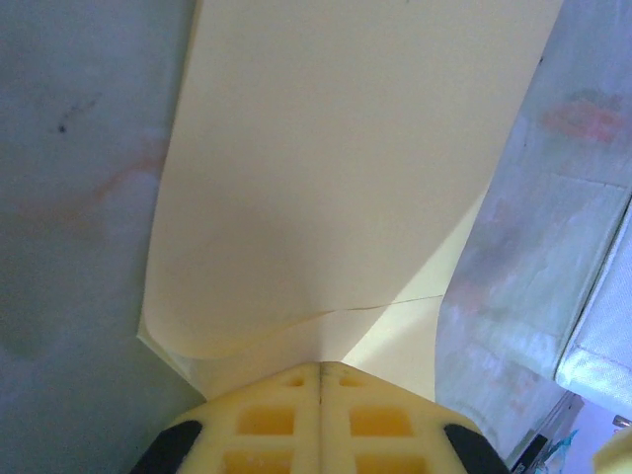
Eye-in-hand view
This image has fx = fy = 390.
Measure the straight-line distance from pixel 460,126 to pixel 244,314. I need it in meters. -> Going straight from pixel 460,126 to pixel 244,314 covers 0.075 meters.
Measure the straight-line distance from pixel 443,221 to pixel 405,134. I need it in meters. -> Going straight from pixel 443,221 to pixel 405,134 covers 0.036 meters.
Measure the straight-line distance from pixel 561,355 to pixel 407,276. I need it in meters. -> Going straight from pixel 561,355 to pixel 407,276 covers 0.355 meters.
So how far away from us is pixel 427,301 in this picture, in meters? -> The depth of pixel 427,301 is 0.122 meters.
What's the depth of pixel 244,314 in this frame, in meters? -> Pixel 244,314 appears at a camera distance of 0.071 meters.
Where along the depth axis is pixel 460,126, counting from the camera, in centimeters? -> The z-distance from the camera to pixel 460,126 is 10.3 centimeters.
